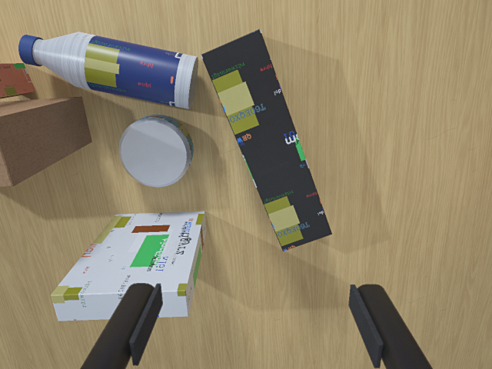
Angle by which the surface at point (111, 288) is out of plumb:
1 degree
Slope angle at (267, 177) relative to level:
0 degrees
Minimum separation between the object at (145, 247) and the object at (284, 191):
8.6 cm
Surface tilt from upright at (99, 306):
90 degrees
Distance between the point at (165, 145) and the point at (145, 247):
11.9 cm
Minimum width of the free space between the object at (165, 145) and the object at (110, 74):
1.7 cm
